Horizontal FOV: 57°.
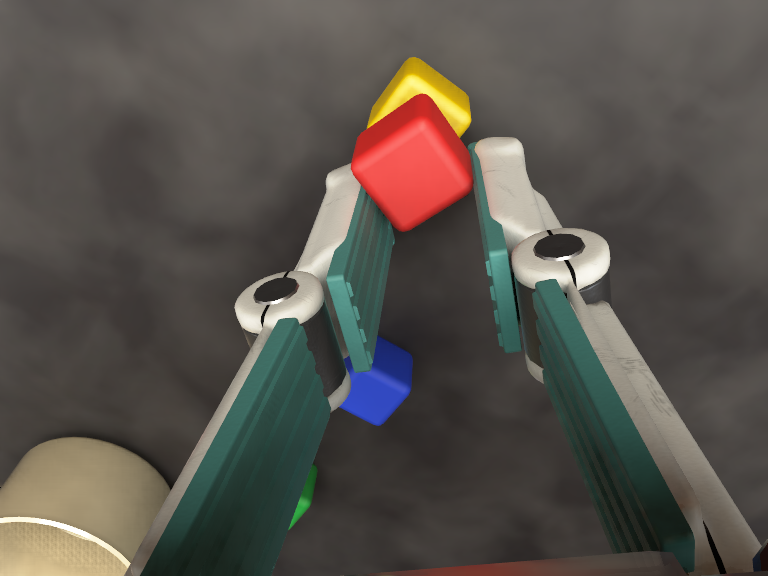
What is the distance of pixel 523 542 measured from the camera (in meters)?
0.305

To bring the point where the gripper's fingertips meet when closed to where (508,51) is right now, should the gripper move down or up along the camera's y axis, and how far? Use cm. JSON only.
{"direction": "up", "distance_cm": 5.0}

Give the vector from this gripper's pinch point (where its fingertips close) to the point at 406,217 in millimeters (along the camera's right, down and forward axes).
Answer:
(-6, -1, -8)

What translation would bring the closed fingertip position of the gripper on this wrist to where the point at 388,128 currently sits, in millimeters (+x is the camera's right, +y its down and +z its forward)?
(-10, -21, -11)

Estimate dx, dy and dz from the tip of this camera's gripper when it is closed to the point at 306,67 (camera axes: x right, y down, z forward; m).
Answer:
(-0.033, -0.048, 0.030)

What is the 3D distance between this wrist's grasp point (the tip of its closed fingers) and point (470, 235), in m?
0.058

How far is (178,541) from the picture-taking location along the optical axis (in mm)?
86

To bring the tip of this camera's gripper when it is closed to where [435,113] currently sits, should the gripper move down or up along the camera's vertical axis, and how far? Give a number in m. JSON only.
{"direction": "up", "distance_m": 0.025}

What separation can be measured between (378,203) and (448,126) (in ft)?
0.084

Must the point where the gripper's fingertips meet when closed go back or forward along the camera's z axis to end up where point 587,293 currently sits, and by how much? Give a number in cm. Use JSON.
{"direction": "back", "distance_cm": 5.2}

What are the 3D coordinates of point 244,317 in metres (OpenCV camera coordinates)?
(-0.025, 0.005, 0.128)

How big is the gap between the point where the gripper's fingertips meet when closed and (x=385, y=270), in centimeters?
1.6

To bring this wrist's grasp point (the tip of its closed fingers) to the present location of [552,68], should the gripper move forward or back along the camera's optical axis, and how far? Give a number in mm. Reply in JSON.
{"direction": "forward", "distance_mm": 26}

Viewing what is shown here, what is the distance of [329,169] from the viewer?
0.218 metres

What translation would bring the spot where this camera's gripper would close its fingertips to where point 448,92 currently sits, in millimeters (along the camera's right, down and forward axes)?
(6, -37, 16)

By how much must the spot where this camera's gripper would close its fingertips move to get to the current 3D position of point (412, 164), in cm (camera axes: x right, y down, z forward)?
(-0.5, -1.2, -1.5)

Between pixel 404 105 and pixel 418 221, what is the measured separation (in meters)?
0.028

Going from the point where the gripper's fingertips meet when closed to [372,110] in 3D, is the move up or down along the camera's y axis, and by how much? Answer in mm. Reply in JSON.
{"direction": "up", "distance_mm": 35}

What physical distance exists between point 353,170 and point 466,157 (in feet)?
0.092

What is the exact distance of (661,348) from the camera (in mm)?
246
